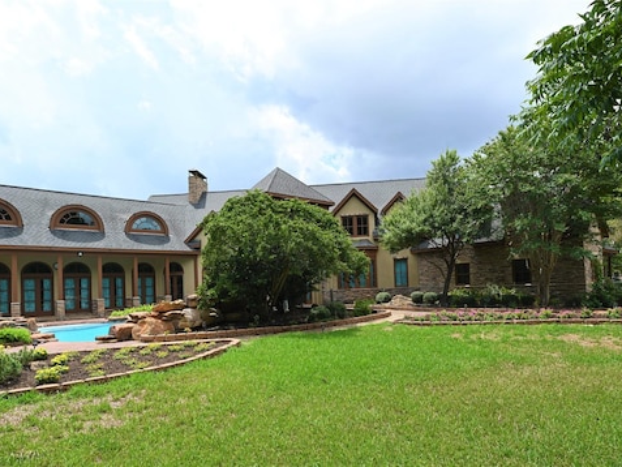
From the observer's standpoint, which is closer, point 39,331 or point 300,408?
point 300,408

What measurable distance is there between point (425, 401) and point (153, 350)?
21.9 ft

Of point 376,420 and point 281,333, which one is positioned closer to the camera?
point 376,420

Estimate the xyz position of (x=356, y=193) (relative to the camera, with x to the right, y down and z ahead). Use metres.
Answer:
(2.74, -2.38, 24.60)

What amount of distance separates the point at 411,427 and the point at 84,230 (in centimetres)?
2177

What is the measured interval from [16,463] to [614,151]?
6168 millimetres

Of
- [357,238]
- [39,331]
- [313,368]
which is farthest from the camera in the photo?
[357,238]

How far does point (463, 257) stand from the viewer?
2156 cm

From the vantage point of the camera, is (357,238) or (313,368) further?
(357,238)

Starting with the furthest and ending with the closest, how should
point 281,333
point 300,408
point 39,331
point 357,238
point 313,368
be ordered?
1. point 357,238
2. point 39,331
3. point 281,333
4. point 313,368
5. point 300,408

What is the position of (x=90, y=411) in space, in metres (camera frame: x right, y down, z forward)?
(-2.91, 2.35, 5.41)

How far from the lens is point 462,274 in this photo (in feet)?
71.8

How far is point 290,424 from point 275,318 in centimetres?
1079

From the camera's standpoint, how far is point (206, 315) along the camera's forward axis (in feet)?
45.2

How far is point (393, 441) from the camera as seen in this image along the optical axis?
4.30 m

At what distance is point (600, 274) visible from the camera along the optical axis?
810 inches

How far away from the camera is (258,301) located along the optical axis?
14310 mm

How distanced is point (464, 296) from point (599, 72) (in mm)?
16635

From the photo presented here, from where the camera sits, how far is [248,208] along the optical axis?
43.9ft

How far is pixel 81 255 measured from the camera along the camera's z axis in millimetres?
20998

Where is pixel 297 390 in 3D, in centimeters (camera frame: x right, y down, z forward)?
(-19, 235, 613)

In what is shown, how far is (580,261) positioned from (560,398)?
15.5m

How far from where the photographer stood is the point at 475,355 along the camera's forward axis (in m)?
8.43
